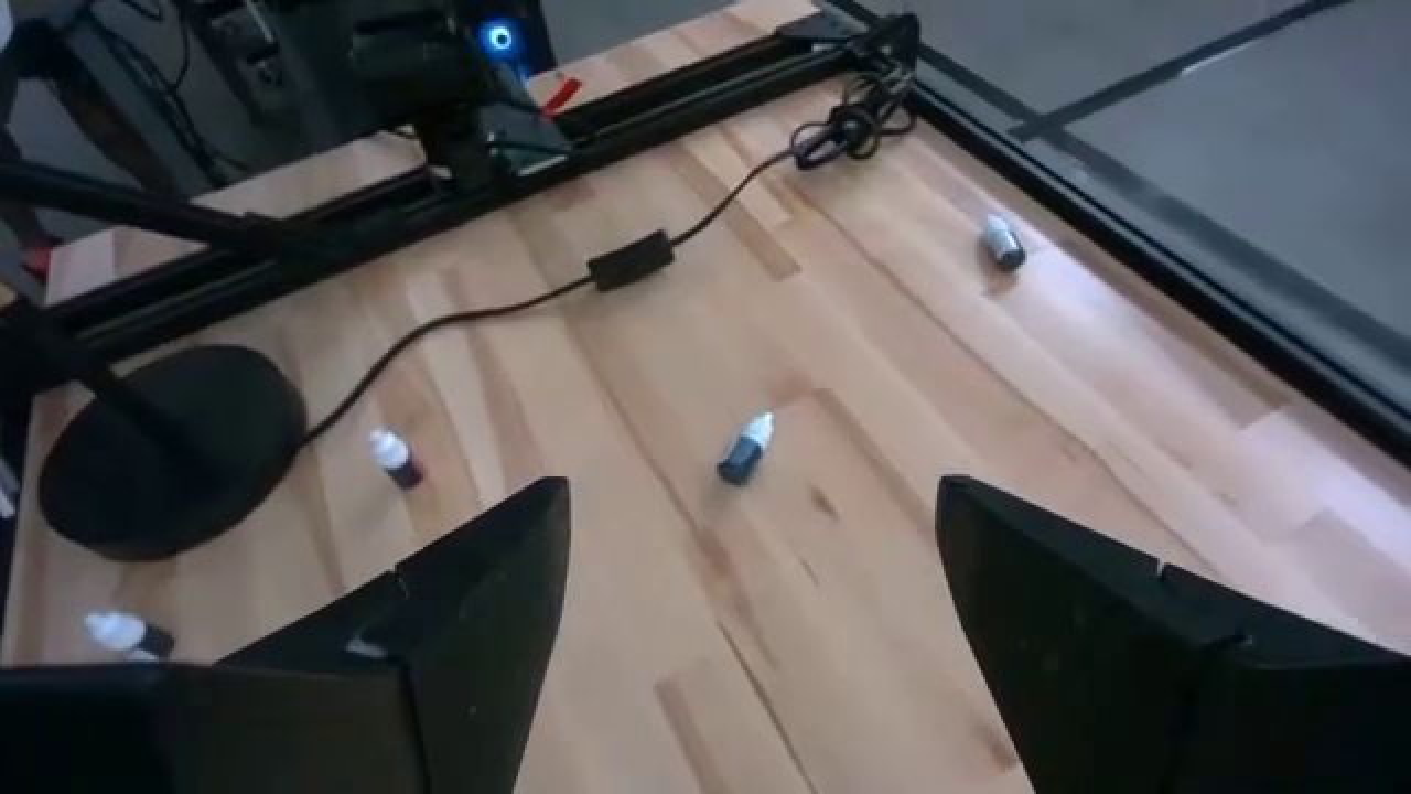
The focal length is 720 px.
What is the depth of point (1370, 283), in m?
1.576
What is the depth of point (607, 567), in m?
0.396
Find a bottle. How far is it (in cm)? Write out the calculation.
Location: (120, 629)
Edges: (87, 617), (170, 654)
Span in the image = √((170 − 87)² + (654 − 617)²) = 91 px
Actual span ≈ 4.6 cm
Distance = focal length × actual span ÷ span in the image = 720 × 4.6 ÷ 91 = 36.4 cm
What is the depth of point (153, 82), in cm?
133.1
